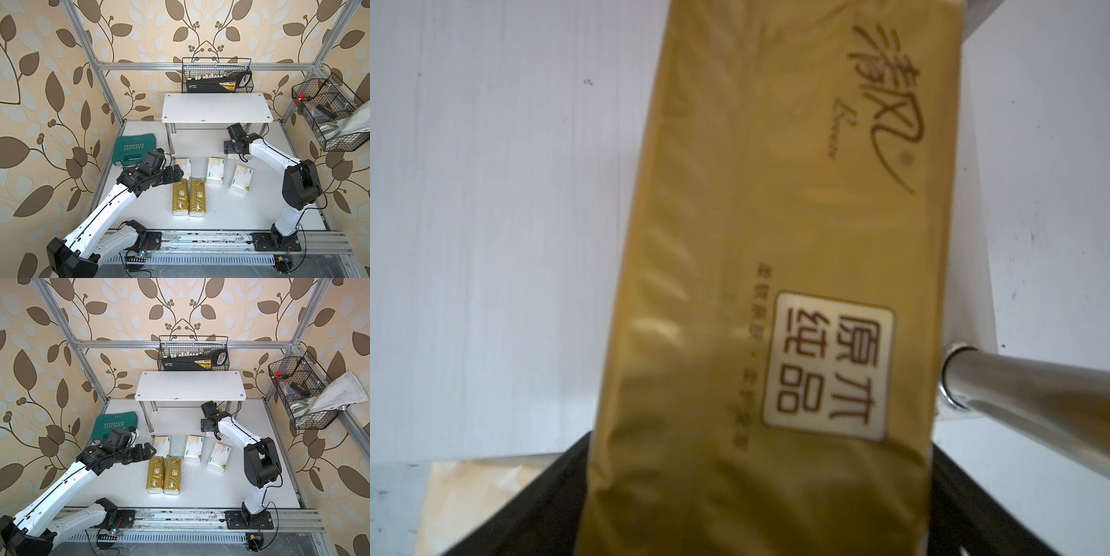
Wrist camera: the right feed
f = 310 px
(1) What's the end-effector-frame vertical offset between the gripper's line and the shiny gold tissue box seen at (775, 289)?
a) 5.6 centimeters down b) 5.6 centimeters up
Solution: b)
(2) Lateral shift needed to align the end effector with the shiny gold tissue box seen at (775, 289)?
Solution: 0.6 centimeters right
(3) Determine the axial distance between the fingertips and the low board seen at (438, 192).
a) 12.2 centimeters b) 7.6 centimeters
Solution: b)
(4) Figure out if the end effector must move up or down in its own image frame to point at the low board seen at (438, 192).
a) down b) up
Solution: b)
